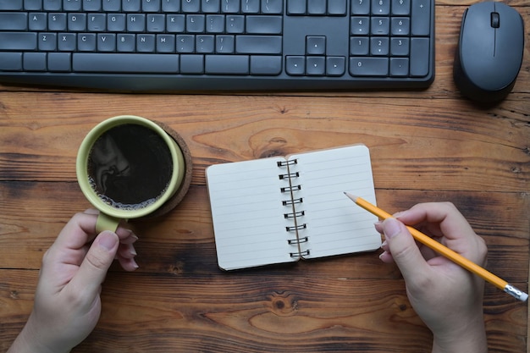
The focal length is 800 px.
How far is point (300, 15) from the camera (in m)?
0.747
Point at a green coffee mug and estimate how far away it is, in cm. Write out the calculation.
Location: (128, 168)
Edge pixels: (96, 229), (158, 124)
Size in pixels = √((158 − 96)² + (229 − 124)²) = 122 px
Real size ≈ 10.9 cm
Distance = focal length × real size / size in pixels = 800 × 10.9 / 122 = 71.5 cm
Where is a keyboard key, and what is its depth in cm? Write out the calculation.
Location: (125, 63)
Edge pixels: (72, 62), (178, 63)
Size in pixels = √((178 − 72)² + (63 − 62)²) = 106 px
Real size ≈ 9.9 cm
Distance = focal length × real size / size in pixels = 800 × 9.9 / 106 = 74.7 cm
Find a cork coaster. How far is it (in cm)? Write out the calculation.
Location: (186, 174)
Edge pixels: (173, 208), (179, 135)
Size in pixels = √((179 − 173)² + (208 − 135)²) = 73 px
Real size ≈ 7.0 cm
Distance = focal length × real size / size in pixels = 800 × 7.0 / 73 = 76.7 cm
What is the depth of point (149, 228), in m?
0.783
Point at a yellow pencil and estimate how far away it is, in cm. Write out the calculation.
Location: (446, 251)
Edge pixels: (345, 192), (526, 299)
Size in pixels = √((526 − 345)² + (299 − 192)²) = 210 px
Real size ≈ 18.6 cm
Distance = focal length × real size / size in pixels = 800 × 18.6 / 210 = 70.9 cm
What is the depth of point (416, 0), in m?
0.743
